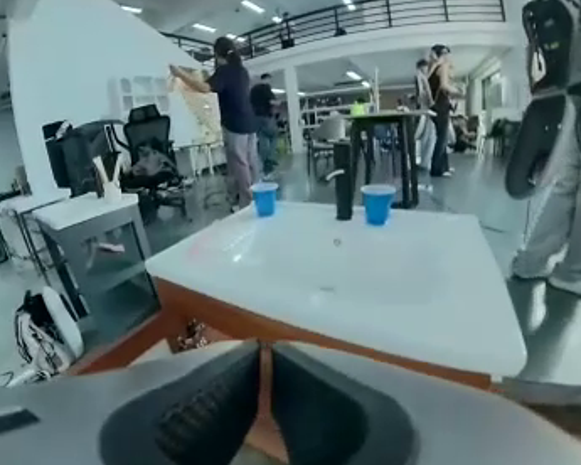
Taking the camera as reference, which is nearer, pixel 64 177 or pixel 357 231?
pixel 357 231

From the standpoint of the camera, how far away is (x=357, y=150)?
5.660ft

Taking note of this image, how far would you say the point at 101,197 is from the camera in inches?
45.12

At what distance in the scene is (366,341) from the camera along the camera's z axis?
281mm

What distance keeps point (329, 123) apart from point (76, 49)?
3.56m

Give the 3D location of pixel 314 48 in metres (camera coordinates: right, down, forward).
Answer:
(0.613, -4.260, 5.050)

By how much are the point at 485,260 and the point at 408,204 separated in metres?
1.42

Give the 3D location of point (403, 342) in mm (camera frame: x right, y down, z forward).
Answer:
(125, 122, 261)

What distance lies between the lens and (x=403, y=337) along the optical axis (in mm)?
262

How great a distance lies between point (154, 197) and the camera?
239.6 centimetres

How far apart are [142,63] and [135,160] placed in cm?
232.6

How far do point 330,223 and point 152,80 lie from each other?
14.695 feet

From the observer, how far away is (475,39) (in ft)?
11.86

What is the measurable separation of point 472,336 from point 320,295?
192 mm

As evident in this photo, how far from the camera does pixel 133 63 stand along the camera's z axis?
306.7 centimetres

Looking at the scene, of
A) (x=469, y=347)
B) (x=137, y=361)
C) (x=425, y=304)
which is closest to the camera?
(x=469, y=347)

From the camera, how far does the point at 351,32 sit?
4605mm

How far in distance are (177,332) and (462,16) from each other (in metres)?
6.52

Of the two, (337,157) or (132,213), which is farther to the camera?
(132,213)

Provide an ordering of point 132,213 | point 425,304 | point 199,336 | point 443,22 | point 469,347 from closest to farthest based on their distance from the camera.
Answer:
point 469,347 → point 425,304 → point 199,336 → point 132,213 → point 443,22

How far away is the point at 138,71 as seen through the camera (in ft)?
10.44

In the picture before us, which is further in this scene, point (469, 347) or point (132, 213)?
point (132, 213)

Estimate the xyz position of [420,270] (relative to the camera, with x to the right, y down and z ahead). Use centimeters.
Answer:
(20.6, 6.2, 38.4)
